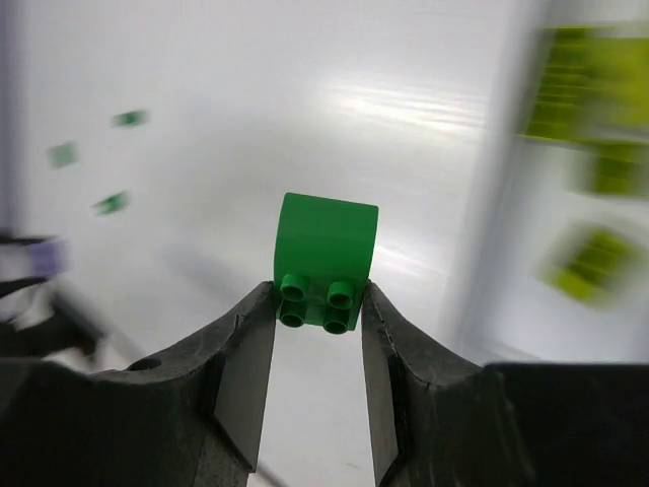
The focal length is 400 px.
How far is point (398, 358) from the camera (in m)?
0.08
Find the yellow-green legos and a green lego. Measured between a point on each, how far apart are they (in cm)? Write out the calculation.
Yellow-green legos: pixel (585, 86), depth ~ 24.0 cm
Green lego: pixel (327, 244), depth ~ 13.0 cm
Difference across the image ~ 18.3 cm
Depth difference = 24.0 - 13.0 = 11.0 cm
Straight-line distance = sqrt(difference across the image**2 + depth difference**2) = sqrt(18.3**2 + 11.0**2) = 21.4 cm
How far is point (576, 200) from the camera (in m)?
0.25
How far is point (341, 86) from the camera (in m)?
0.34
